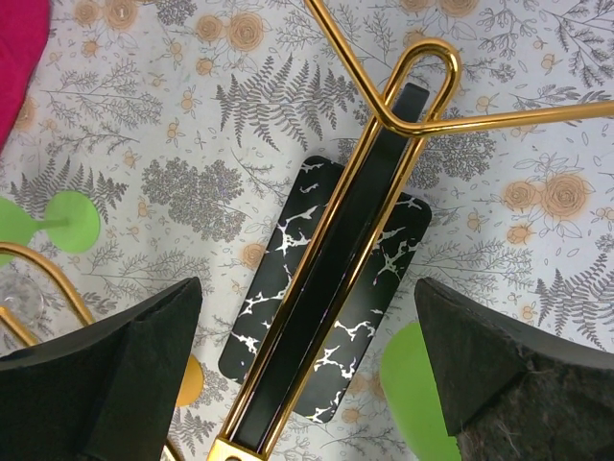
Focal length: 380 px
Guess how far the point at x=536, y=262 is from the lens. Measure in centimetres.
37.6 cm
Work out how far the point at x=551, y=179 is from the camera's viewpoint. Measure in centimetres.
36.6 cm
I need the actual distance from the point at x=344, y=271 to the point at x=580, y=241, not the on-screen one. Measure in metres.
0.353 m
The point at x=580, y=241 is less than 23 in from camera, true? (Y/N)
Y
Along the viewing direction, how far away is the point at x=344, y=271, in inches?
5.0 in
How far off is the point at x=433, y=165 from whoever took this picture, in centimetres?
38.1 cm
